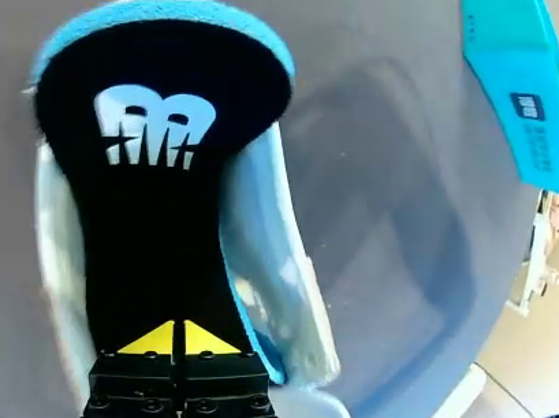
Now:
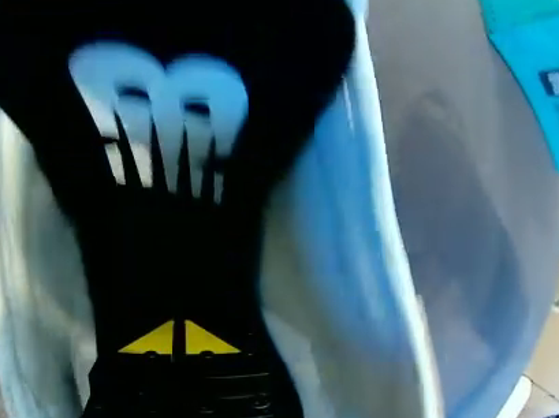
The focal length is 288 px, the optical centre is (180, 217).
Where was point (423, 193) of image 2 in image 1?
[363, 185]
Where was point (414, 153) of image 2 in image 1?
[359, 153]
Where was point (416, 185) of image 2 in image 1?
[357, 178]
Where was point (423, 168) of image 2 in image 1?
[366, 166]
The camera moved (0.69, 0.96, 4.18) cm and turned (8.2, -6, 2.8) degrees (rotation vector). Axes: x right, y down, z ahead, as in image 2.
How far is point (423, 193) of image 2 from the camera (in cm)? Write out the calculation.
Match in image 1: (363, 185)
Lens distortion: too large to triangulate
Estimated depth ≈ 13.3 cm
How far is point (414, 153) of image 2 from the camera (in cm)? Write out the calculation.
Match in image 1: (359, 153)
Lens distortion: too large to triangulate
Estimated depth ≈ 13.0 cm
